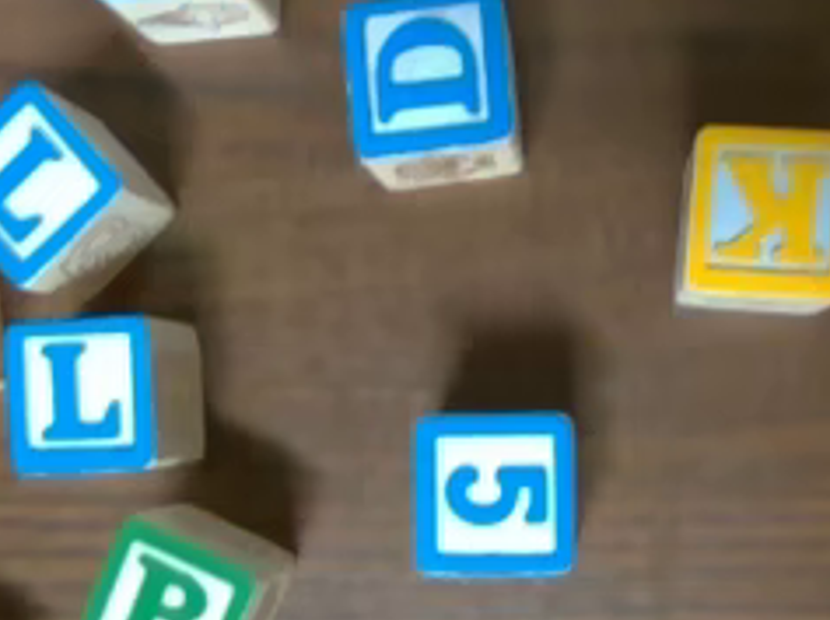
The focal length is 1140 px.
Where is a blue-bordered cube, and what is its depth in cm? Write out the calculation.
Location: (492, 460)
Edges: (415, 495), (576, 495)
Apparent size = 576 − 415 = 161 px
True size ≈ 3.0 cm
Depth = focal length × true size / apparent size = 1140 × 3.0 / 161 = 21.2 cm
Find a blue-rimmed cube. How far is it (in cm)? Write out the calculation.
Location: (429, 36)
Edges: (350, 98), (513, 76)
Apparent size = √((513 − 350)² + (98 − 76)²) = 164 px
True size ≈ 3.1 cm
Depth = focal length × true size / apparent size = 1140 × 3.1 / 164 = 21.5 cm
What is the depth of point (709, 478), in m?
0.24
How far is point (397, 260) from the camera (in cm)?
24.6
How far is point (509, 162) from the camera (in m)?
0.23
